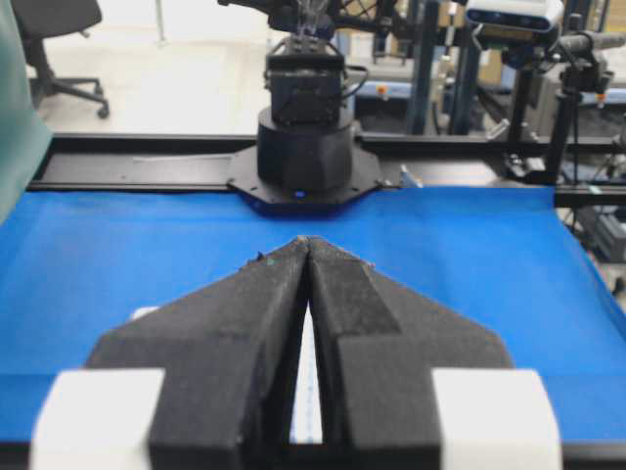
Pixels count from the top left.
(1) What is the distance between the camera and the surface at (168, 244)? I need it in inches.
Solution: roughly 27.6 inches
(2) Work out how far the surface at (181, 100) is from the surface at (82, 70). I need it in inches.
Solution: roughly 35.7 inches
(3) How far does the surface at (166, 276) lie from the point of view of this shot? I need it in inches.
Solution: roughly 5.2 inches
